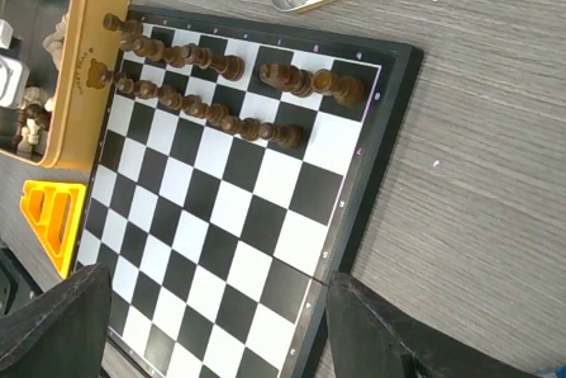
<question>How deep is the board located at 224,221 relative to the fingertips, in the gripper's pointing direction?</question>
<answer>16.2 cm.</answer>
